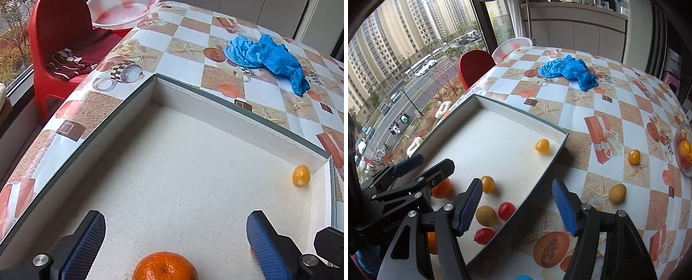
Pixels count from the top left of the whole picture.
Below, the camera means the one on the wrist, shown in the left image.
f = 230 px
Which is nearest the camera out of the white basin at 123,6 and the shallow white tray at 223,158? The shallow white tray.
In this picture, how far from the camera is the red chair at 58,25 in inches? 27.3 inches.
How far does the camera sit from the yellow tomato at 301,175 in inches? 7.9 inches.
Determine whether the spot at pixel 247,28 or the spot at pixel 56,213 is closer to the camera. The spot at pixel 56,213.
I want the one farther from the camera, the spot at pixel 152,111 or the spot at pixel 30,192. The spot at pixel 152,111.
